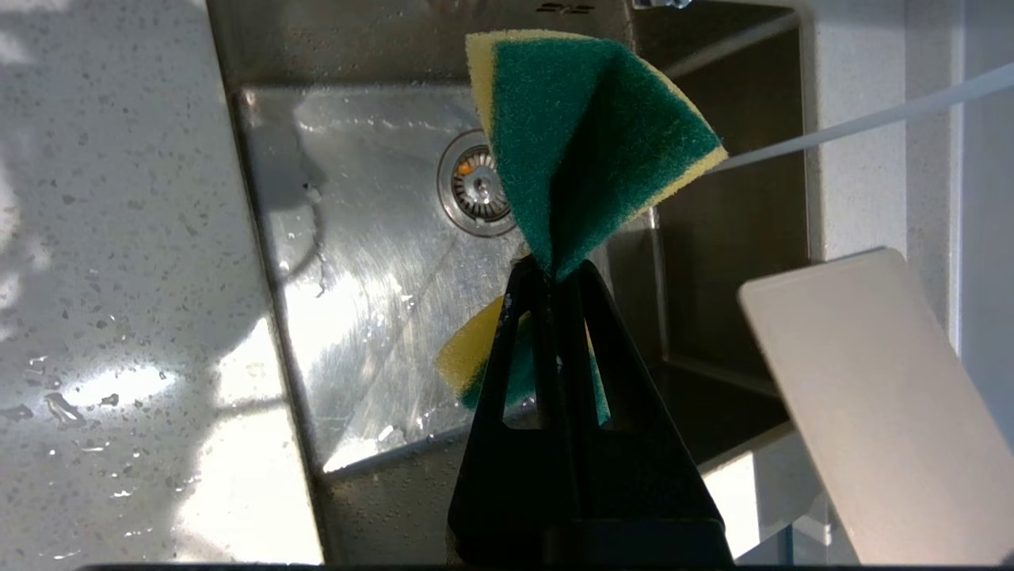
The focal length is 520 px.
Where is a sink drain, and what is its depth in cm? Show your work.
Pixel: (473, 199)
Edge pixels: (454, 139), (484, 235)
Span in the image = sqrt((484 - 454)^2 + (235 - 139)^2) = 101 px
Actual span ≈ 10.2 cm
Depth = focal length * actual span / span in the image = 520 * 10.2 / 101 = 52.5 cm
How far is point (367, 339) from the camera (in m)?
0.494
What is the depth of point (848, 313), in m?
0.468
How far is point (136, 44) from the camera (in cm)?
23.5
